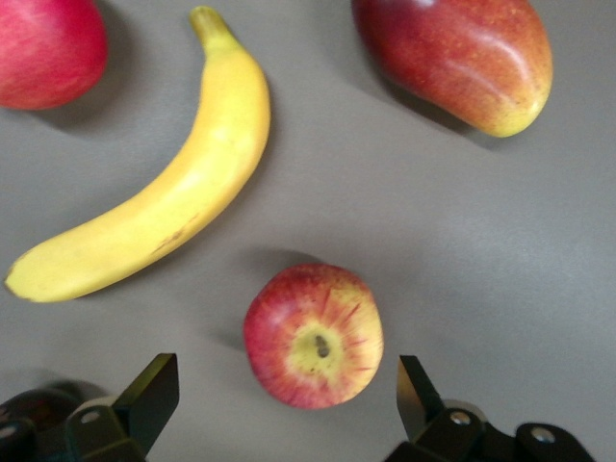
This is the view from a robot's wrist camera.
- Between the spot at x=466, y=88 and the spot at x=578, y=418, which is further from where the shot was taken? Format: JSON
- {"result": "spot at x=578, y=418"}
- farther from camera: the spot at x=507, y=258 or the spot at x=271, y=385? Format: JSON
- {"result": "spot at x=507, y=258"}
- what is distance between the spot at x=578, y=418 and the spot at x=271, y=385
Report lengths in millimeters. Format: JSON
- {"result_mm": 223}
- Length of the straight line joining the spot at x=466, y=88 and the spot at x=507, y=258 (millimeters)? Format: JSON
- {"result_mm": 115}
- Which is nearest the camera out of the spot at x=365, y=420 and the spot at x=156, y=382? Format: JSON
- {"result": "spot at x=156, y=382"}
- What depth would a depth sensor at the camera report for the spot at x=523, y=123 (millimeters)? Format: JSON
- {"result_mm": 194}
